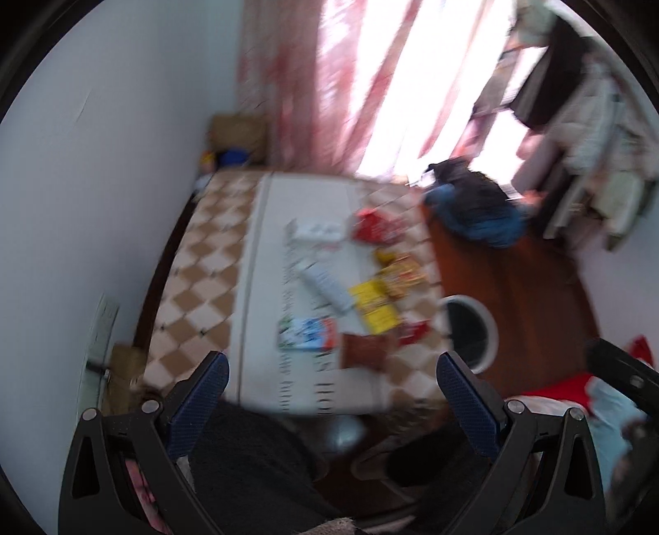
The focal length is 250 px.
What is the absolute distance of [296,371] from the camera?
1.262 feet

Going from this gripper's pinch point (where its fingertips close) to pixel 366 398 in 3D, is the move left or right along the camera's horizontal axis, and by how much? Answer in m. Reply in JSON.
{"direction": "right", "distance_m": 0.059}

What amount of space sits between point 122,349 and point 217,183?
1.830 feet

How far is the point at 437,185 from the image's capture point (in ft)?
3.852

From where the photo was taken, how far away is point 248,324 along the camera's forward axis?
412mm

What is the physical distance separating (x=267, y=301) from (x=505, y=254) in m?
1.428

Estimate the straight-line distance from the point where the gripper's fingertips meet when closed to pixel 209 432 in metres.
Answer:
0.273

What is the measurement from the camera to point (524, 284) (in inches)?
45.55

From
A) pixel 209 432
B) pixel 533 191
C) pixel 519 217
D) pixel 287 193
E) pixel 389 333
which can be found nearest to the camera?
pixel 209 432

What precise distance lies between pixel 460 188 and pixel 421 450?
112.7 centimetres

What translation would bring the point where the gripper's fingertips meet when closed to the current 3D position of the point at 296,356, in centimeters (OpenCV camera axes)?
(-5.5, 8.9, 26.6)

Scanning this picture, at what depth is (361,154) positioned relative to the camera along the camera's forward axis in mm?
1134

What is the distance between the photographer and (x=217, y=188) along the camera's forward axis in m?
0.572

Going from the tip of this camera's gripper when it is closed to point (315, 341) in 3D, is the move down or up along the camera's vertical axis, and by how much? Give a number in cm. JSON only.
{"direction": "down", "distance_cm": 6.1}

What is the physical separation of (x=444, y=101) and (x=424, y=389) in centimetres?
120.7

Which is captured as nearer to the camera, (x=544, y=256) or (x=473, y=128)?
(x=473, y=128)

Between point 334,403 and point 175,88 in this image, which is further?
point 175,88

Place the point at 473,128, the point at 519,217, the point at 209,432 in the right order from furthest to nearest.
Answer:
the point at 519,217
the point at 473,128
the point at 209,432

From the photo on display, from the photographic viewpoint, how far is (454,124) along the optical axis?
99.8 centimetres

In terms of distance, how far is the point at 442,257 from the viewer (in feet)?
3.749

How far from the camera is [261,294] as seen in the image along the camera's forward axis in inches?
17.50

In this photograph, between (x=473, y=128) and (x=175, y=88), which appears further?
(x=473, y=128)

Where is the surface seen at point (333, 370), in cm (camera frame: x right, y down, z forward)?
(0.6, 14.7, 39.3)

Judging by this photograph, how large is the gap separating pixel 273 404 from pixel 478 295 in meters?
1.075

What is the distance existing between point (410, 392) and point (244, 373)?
276 millimetres

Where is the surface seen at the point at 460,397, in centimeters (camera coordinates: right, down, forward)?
(5.3, 4.8, 8.5)

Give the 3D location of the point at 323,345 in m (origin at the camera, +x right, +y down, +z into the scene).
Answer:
(-0.010, 0.102, 0.385)
